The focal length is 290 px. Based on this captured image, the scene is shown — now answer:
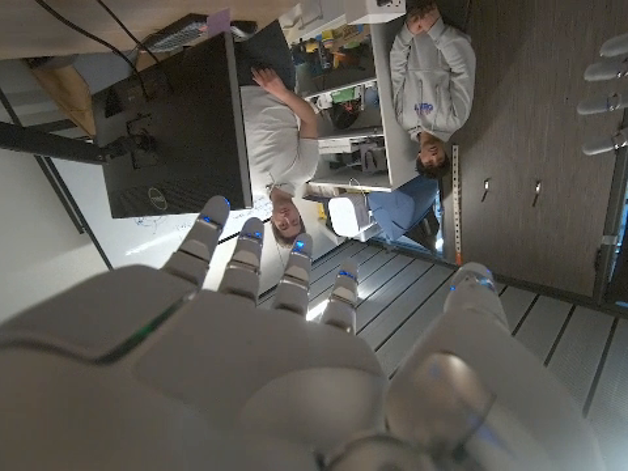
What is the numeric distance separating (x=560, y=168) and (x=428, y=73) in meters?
0.786

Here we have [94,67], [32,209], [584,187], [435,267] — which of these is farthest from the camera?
[435,267]

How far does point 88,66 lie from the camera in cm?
144.1

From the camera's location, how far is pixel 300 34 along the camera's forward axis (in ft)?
6.317

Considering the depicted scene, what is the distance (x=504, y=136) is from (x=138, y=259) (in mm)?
2159

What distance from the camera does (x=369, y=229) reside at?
2275mm

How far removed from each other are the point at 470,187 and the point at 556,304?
80.6 centimetres

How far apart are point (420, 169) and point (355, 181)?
0.462 metres

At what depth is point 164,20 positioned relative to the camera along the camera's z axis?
0.885 m

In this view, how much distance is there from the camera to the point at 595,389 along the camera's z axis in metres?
1.145

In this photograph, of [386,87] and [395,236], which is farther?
[395,236]

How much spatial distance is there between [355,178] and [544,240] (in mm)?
1215

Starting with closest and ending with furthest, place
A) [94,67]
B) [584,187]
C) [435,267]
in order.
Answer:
[584,187] → [94,67] → [435,267]

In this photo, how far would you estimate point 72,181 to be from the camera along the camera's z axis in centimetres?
158.4

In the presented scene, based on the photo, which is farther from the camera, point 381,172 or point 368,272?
point 368,272

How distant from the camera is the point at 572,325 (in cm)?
141.9

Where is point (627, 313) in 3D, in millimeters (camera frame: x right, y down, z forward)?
(1631, 374, 1328)

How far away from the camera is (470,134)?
161.8 cm

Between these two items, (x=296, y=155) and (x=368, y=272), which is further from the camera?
(x=368, y=272)

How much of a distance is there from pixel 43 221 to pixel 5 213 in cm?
13.8

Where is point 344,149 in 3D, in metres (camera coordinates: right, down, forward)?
(0.235, -0.573, 2.101)

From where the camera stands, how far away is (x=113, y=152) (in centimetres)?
76.9

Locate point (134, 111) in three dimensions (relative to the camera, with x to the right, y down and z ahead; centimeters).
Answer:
(-47.7, -30.7, 84.9)
